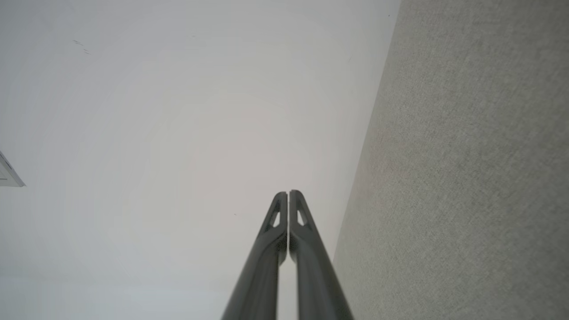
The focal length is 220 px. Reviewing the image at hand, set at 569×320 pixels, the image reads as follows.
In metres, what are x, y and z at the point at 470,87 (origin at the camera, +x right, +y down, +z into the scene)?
(0.142, -0.055, 0.162)

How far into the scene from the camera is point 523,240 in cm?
12.3

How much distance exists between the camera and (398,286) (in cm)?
25.9

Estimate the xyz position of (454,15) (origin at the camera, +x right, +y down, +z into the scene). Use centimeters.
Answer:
(14.6, -12.4, 18.1)

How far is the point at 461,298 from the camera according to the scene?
16.7cm

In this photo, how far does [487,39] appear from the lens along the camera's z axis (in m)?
0.15

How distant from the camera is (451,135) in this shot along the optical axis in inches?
7.13

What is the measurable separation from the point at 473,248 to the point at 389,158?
151 millimetres

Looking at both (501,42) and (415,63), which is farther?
(415,63)

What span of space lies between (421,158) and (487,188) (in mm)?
77

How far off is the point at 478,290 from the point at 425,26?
0.25 metres

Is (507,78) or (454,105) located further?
(454,105)

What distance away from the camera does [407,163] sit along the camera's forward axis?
24.8 cm

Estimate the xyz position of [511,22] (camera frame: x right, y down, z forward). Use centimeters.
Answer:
(14.4, -8.6, 12.8)

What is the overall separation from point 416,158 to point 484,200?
8.5cm

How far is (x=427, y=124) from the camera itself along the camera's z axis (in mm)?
213

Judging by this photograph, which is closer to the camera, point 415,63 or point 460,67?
point 460,67

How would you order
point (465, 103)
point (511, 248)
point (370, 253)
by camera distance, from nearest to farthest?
1. point (511, 248)
2. point (465, 103)
3. point (370, 253)

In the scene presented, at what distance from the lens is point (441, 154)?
7.60 inches

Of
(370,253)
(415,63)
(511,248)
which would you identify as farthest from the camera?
(370,253)

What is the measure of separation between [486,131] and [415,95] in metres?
0.10

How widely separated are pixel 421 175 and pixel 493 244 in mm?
88

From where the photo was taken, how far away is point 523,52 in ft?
0.40
